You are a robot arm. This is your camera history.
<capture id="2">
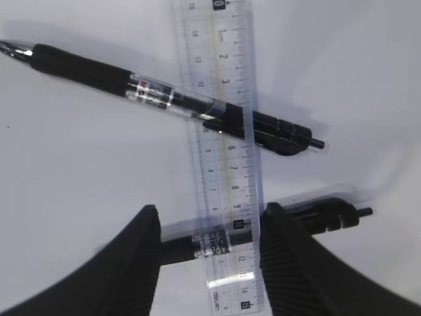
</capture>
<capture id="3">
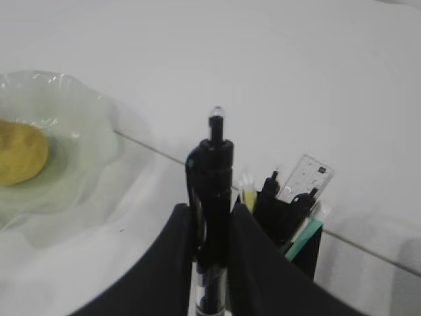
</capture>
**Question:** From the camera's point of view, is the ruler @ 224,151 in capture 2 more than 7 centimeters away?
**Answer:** Yes

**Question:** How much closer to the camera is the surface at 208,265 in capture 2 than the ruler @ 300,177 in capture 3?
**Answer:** 9.3 centimeters

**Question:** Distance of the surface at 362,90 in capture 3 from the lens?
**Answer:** About 53.1 centimeters

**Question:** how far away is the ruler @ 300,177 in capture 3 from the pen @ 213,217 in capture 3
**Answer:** About 17.8 centimeters

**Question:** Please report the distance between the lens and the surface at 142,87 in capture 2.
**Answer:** About 13.7 centimeters

